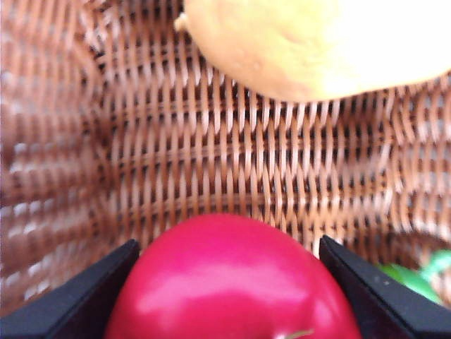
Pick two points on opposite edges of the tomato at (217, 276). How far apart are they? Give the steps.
Real span ≈ 5.7 cm
Edge pixels: (128, 276), (332, 276)
Apparent span = 332 - 128 = 204 px
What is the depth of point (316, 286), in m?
0.082
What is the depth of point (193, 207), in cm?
15.1
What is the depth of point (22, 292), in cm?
11.0
